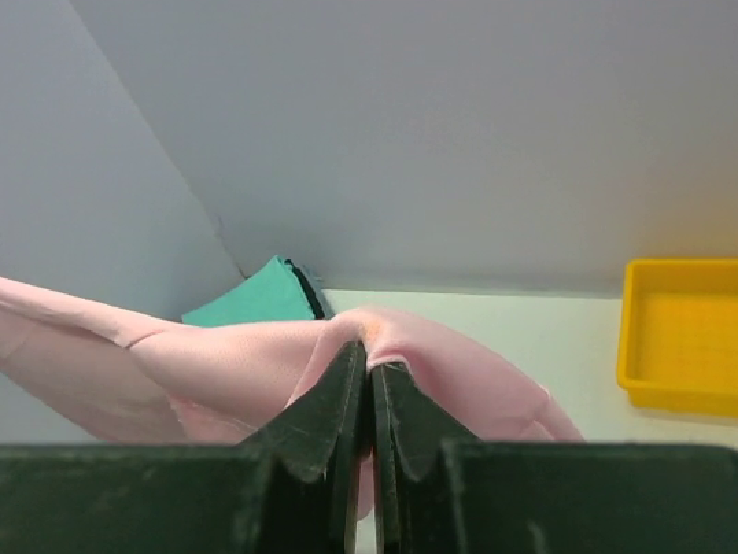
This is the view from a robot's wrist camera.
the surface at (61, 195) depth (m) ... 0.901
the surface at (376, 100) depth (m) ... 0.806
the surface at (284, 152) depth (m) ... 0.954
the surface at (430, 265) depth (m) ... 1.010
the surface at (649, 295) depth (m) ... 0.821
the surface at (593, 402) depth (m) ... 0.729
